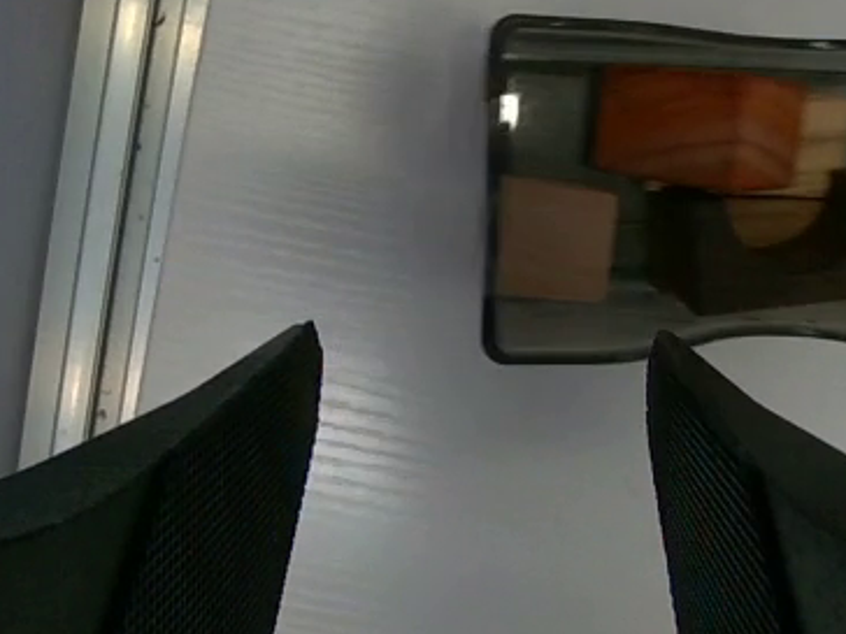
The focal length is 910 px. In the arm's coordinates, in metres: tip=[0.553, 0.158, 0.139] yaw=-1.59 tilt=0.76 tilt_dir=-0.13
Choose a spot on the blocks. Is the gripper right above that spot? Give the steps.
Blocks: at (705, 128)
Going straight down, the gripper lands at: (455, 240)
Offset right in the image ≈ 0.061 m
Offset up in the image ≈ 0.034 m
Image right, in the arm's axes = (cos(yaw), sin(yaw)) = (cos(-1.59), sin(-1.59)) = (-0.019, -1.000)
Image up, in the arm's axes = (-sin(yaw), cos(yaw)) = (1.000, -0.019)
Move = offset right * image right + offset up * image up = 0.061 * (-0.019, -1.000) + 0.034 * (1.000, -0.019) = (0.033, -0.062) m
Goal = tip + move = (0.553, 0.158) + (0.033, -0.062) = (0.586, 0.096) m
Distance to move = sqrt(0.033^2 + (-0.062)^2) = 0.070 m
Lined up (within 0.02 m)? 0.070 >= 0.02, so no
